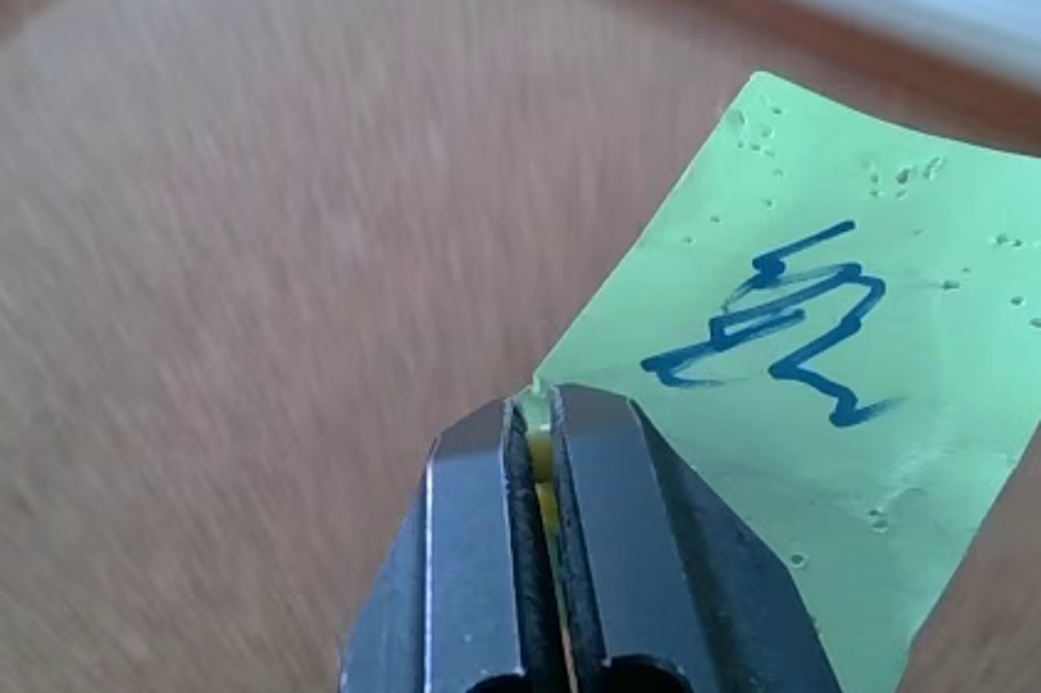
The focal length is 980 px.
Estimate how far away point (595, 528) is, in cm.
7.4
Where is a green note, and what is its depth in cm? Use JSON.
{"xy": [857, 299], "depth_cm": 13.0}
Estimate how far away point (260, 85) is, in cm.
22.6
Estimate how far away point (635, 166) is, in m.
0.19
